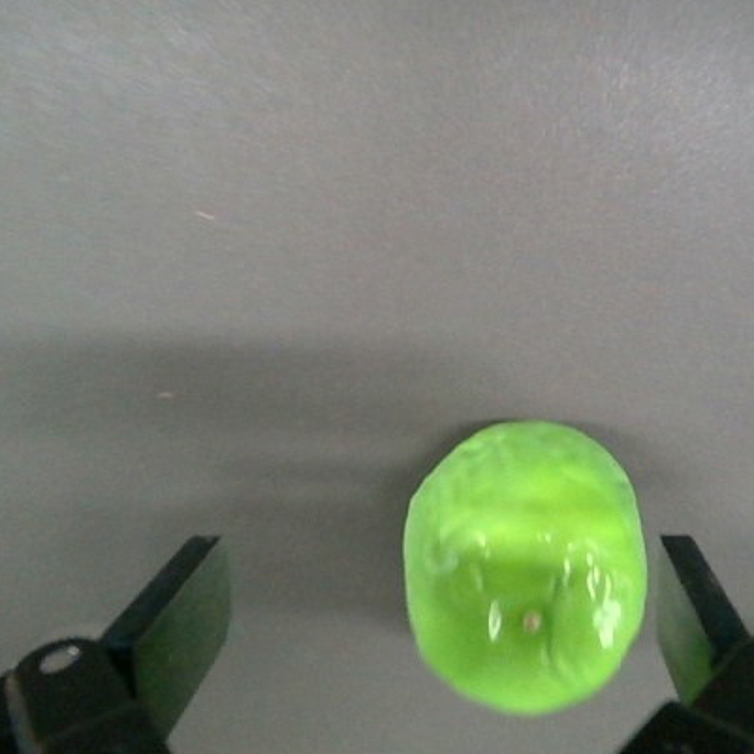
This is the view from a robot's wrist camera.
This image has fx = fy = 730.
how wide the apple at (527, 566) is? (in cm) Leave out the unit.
6.5

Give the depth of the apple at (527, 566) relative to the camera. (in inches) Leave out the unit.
7.1

